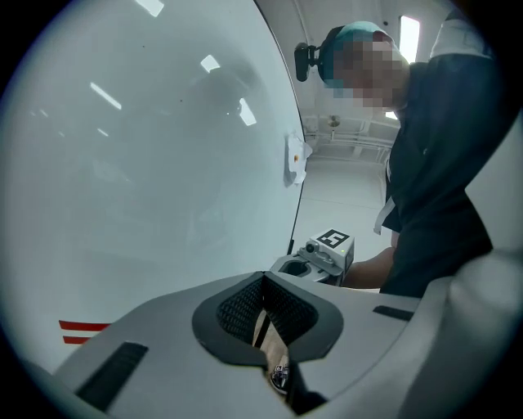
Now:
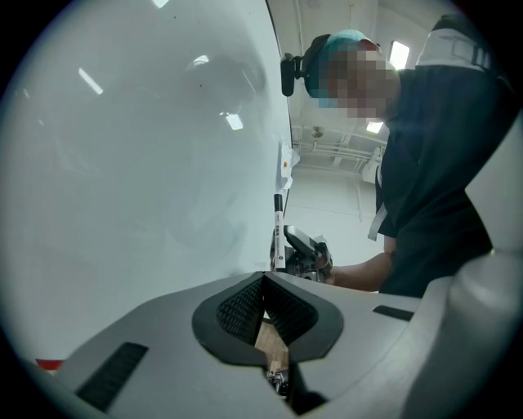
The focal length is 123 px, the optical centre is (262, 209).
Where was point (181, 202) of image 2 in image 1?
[181, 204]
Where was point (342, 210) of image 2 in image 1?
[364, 203]
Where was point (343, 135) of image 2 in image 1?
[362, 123]
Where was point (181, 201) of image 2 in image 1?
[181, 203]
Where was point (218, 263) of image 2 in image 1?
[220, 255]
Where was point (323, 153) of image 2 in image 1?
[342, 143]
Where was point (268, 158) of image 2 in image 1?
[272, 154]
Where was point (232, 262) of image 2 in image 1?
[235, 254]
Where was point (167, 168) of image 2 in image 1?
[166, 179]
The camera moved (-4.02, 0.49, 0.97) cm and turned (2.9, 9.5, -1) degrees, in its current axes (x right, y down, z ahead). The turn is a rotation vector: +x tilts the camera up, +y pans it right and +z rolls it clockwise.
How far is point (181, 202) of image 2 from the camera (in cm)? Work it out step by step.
Same point in image 1: (181, 204)
Lens distortion: too large to triangulate
Depth by eye ≈ 10.4 cm
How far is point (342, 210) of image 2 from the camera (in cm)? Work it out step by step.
Same point in image 1: (364, 203)
Lens distortion: too large to triangulate
Depth by eye ≈ 207.8 cm
